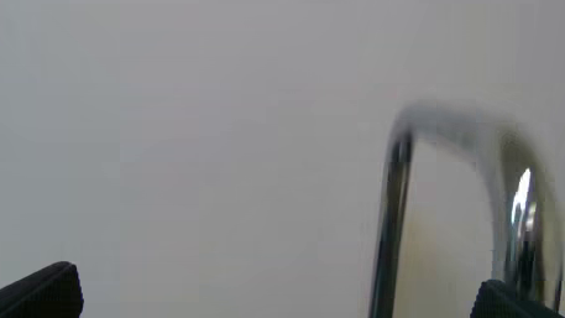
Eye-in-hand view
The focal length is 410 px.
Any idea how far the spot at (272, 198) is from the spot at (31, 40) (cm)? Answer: About 31.0 cm
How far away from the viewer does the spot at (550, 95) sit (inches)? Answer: About 18.1 in
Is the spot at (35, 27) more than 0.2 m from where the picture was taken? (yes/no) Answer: Yes
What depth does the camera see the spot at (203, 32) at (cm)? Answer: About 42.8 cm
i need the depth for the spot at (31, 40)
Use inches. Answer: About 16.5 in
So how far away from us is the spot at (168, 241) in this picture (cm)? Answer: About 46.5 cm
